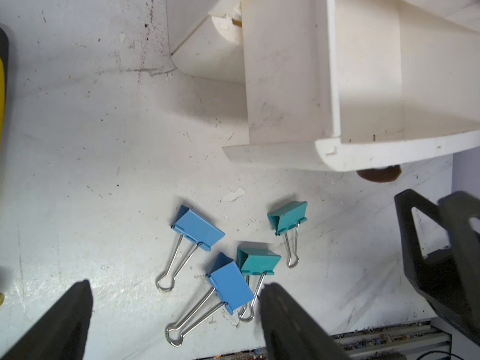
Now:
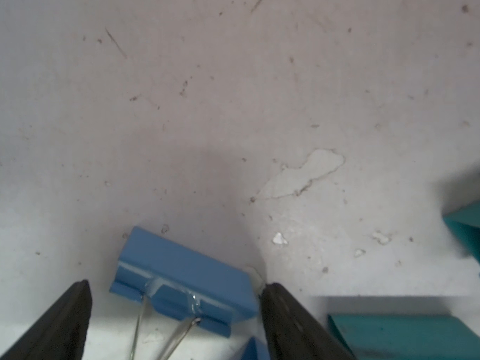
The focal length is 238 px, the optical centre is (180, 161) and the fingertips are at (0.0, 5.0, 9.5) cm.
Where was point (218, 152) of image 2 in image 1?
[212, 181]
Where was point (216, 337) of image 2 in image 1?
[204, 252]
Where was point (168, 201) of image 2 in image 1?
[194, 196]
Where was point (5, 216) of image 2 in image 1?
[130, 192]
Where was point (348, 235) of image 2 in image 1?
[244, 218]
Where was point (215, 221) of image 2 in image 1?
[208, 207]
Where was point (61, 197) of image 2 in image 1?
[156, 188]
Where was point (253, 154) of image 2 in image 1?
[222, 185]
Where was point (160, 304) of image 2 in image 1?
[190, 233]
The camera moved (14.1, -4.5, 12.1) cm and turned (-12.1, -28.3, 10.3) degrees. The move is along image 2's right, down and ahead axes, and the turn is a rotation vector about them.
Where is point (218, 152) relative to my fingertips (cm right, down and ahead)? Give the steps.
Same point in image 1: (212, 181)
Lens distortion: small
With the camera's turn undone = (212, 181) rotated by (12.1, 28.3, -10.3) degrees = (352, 108)
Parallax in x = 352 − 218 = 134 px
Pixels from centre = 352 − 180 = 172 px
Depth = (focal length × move right − pixels from centre × move ahead) ÷ parallax = (238 × 14.1 − 172 × 12.1) ÷ 134 = (3355.8 − 2081.2) ÷ 134 = 1274.6 ÷ 134 = 9.5 cm
Right of the camera = (x − centre x) × depth ÷ focal length = (218 − 180) × 9.5 ÷ 238 = 1.5 cm
Down from the camera = (y − centre y) × depth ÷ focal length = (152 − 161) × 9.5 ÷ 238 = -0.4 cm
Offset = (right, down, depth) − fingertips = (1.5, -0.4, 9.5) − (0.0, 5.0, 9.5) = (1.5, -5.4, 0.0) cm
Between the fingers? no
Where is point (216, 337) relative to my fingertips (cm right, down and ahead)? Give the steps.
Same point in image 1: (204, 252)
Lens distortion: small
With the camera's turn undone = (204, 252) rotated by (12.1, 28.3, -10.3) degrees = (350, 192)
Parallax in y = 192 − 337 = -145 px
Pixels from centre = 192 − 161 = 31 px
Depth = (focal length × move down − pixels from centre × move ahead) ÷ parallax = (238 × (-4.5) − 31 × 12.1) ÷ (-145) = (-1071 − 375.1) ÷ (-145) = -1446.1 ÷ (-145) = 10.0 cm
Right of the camera ≈ 1.5 cm
Down from the camera ≈ 6.9 cm
Offset = (right, down, depth) − fingertips = (1.5, 6.9, 10.0) − (0.0, 5.0, 9.5) = (1.5, 1.9, 0.5) cm
Between the fingers? no
